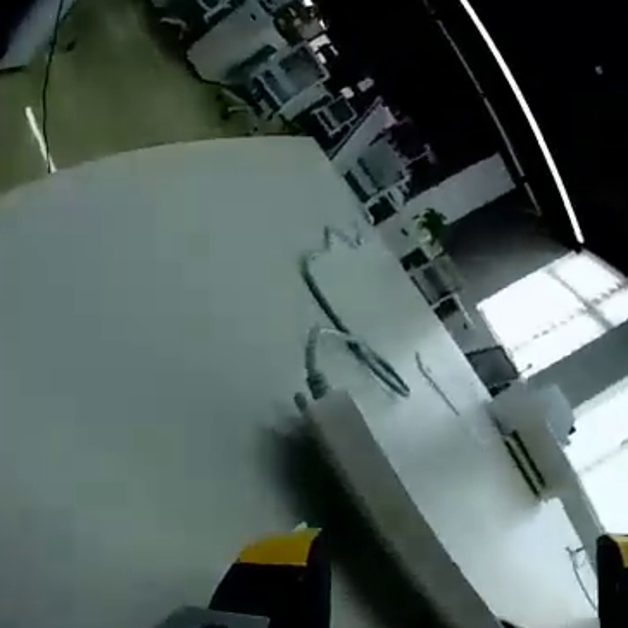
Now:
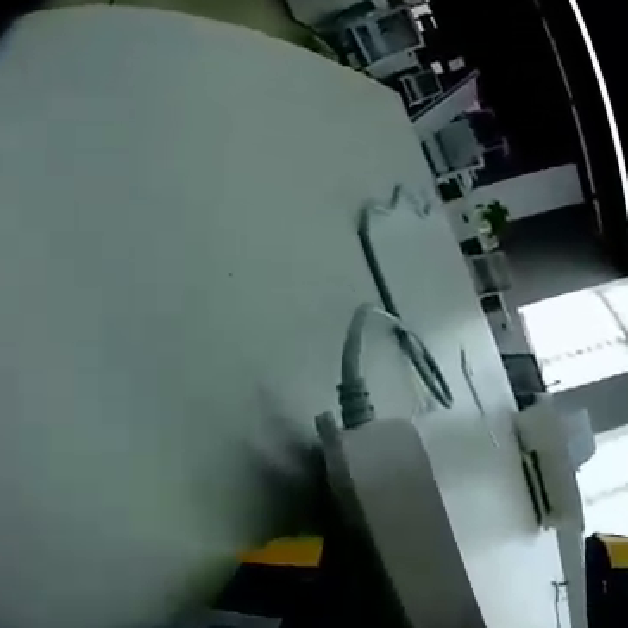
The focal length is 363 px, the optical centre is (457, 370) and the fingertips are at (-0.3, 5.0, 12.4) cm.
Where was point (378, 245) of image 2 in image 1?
[321, 281]
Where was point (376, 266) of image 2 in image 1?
[323, 298]
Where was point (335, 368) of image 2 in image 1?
[301, 369]
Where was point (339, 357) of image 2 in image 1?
[302, 363]
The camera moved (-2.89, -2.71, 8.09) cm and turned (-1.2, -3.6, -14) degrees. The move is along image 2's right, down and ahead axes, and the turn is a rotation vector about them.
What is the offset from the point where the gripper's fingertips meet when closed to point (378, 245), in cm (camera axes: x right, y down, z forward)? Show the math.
Same point in image 1: (321, 281)
Lens distortion: small
Without the rotation = (321, 281) rotated by (1.2, 3.6, 14) degrees = (371, 248)
Parallax in x = 371 - 378 = -7 px, too small to triangulate
Depth: about 29.7 cm
Right of the camera: about -6.9 cm
Down from the camera: about -10.8 cm
From the fingertips = (right, down, depth) - fingertips = (-6.9, -10.8, 29.7) - (-0.3, 5.0, 12.4) = (-6.6, -15.8, 17.3) cm
Is that point where the fingertips would close? no
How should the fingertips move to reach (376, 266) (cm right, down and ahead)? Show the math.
Same point in image 1: (323, 298)
Lens distortion: small
Without the rotation = (323, 298) rotated by (1.2, 3.6, 14) degrees = (369, 264)
Parallax in x = 369 - 376 = -7 px, too small to triangulate
Depth: about 26.9 cm
Right of the camera: about -6.3 cm
Down from the camera: about -8.1 cm
From the fingertips = (right, down, depth) - fingertips = (-6.3, -8.1, 26.9) - (-0.3, 5.0, 12.4) = (-6.0, -13.1, 14.5) cm
Is that point where the fingertips would close? no
